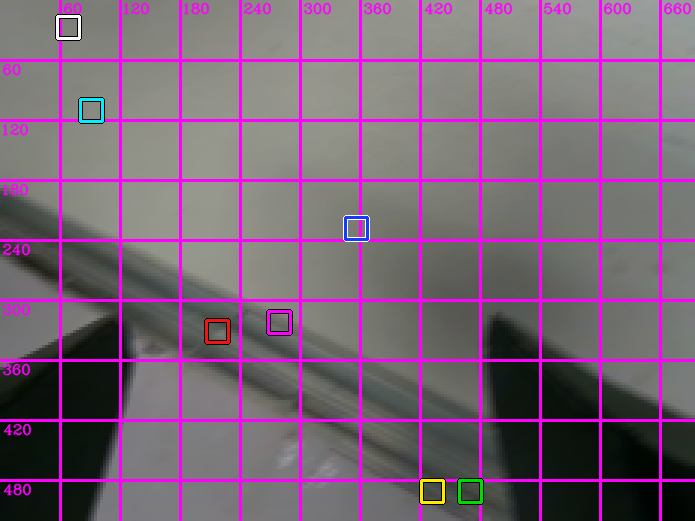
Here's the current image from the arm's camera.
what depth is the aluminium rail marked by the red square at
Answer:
38.9 centimetres
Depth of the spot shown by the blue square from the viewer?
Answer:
31.7 centimetres
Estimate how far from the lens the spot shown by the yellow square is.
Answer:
36.0 centimetres
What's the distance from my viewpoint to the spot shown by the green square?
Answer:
35.9 centimetres
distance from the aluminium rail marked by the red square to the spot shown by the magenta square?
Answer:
5.1 centimetres
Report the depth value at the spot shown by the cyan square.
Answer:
34.3 centimetres
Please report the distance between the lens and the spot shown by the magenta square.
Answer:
35.9 centimetres
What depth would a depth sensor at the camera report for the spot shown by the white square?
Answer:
32.8 centimetres
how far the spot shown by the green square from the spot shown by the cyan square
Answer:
28.6 centimetres
